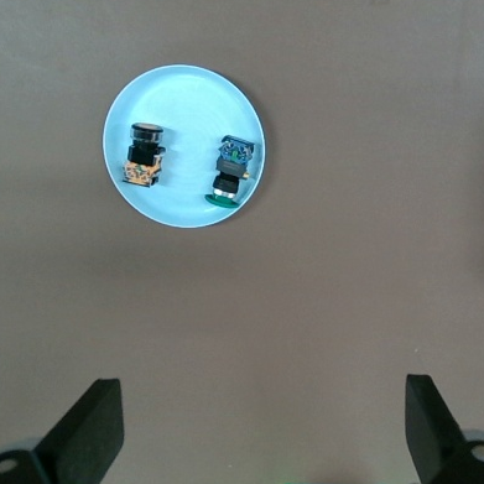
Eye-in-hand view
Side of the orange switch at pixel (145,154) the gripper is on (as seen in the image): right
For the plate at pixel (186,102) to line up with the gripper, a person would need to move it in this view to the right.
Direction to move the gripper sideways, away from the blue switch at pixel (230,168): right.
